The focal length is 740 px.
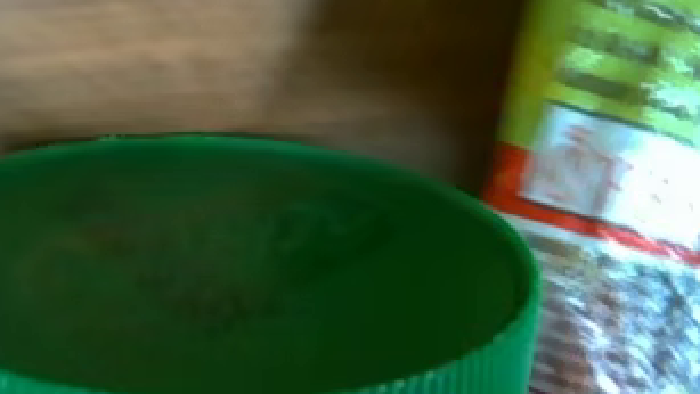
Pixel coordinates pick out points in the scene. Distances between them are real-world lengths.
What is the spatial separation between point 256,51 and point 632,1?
0.05 metres

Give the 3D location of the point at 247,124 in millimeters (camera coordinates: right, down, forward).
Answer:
(-16, -11, 111)

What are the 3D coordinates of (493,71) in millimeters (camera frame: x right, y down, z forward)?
(22, -20, 122)

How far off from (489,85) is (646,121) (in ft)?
0.08

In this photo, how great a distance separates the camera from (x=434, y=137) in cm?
12.3

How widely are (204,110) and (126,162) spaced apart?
16 millimetres

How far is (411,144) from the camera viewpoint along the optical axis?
4.81 inches

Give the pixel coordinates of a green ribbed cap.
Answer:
(197, 347)

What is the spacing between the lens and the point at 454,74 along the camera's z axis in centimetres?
12.0

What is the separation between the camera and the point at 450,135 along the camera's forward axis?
0.408 ft

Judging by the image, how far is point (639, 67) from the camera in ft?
0.35

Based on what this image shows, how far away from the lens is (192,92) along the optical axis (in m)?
0.11

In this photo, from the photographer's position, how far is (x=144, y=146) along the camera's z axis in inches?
3.98

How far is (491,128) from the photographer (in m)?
0.13
